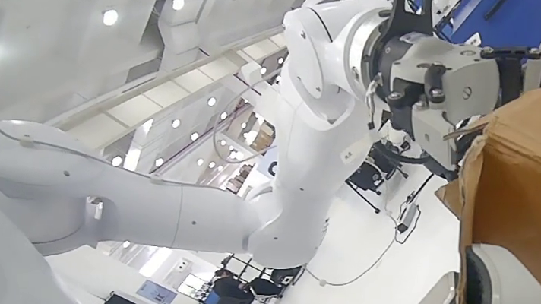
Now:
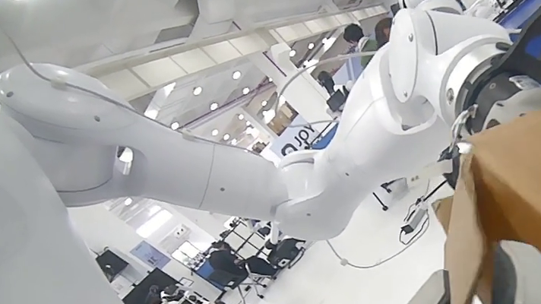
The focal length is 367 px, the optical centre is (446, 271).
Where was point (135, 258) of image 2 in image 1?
[142, 298]
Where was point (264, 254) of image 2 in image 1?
[266, 274]
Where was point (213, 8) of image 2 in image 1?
[178, 38]
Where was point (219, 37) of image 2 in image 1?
[188, 66]
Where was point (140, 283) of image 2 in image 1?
out of view
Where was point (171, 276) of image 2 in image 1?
out of view
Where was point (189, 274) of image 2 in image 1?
out of view
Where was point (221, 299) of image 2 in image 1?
out of view
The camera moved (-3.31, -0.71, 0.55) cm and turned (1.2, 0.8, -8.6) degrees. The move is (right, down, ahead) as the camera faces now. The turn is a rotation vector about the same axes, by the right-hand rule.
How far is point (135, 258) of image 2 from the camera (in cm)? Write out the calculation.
Same point in image 1: (142, 298)
Lens distortion: too large to triangulate
Depth by eye ≈ 448.4 cm
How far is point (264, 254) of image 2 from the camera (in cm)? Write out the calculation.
Same point in image 1: (266, 274)
Lens distortion: small
Without the rotation = (266, 274) rotated by (-1.2, -0.8, 8.6) degrees = (261, 254)
Shift in x = 261 − 264 = -3 px, too small to triangulate
Depth by eye ≈ 466.2 cm
